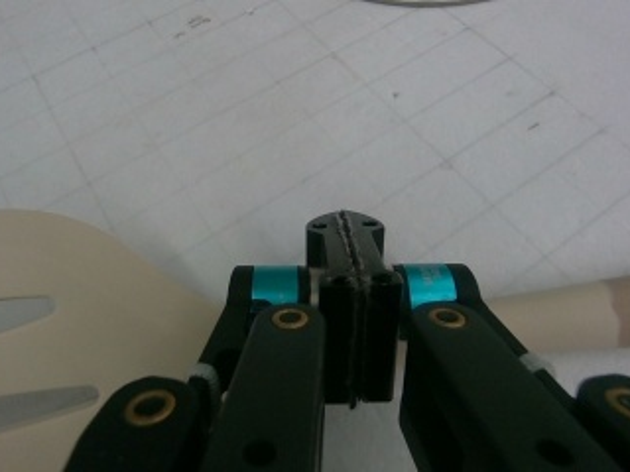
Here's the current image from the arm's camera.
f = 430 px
depth from camera for point (443, 63)
No need to be exact.
approximately 15 centimetres
How far does the spatula @ (28, 266) lie from the point of view of this shot? No need to be exact.
approximately 10 centimetres
Could you check if point (363, 335) is closer to the camera than 10 centimetres? (yes/no)
yes
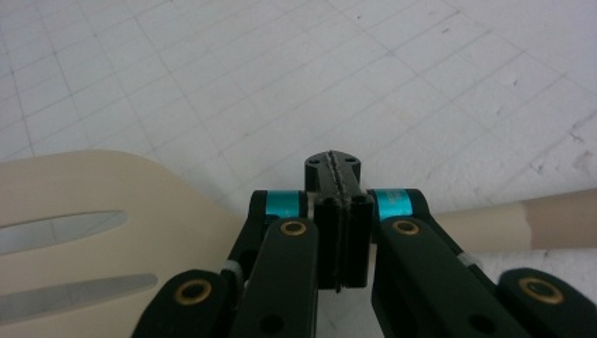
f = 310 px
depth from camera for point (556, 228)
No need to be exact.
approximately 9 centimetres
How far does the spatula @ (106, 190) lie from the point of view of this shot? No need to be exact.
approximately 10 centimetres
Could you check if point (49, 323) is closer to the camera than 5 centimetres? (yes/no)
no
